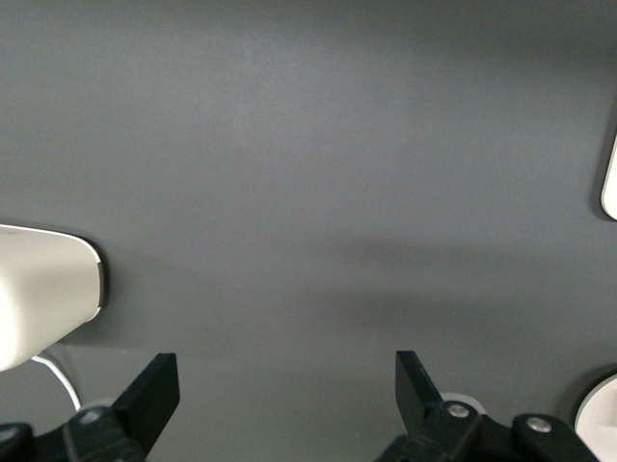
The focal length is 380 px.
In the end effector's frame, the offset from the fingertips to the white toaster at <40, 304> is 30 cm left, 4 cm down and 26 cm forward.
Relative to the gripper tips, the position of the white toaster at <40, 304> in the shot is higher.
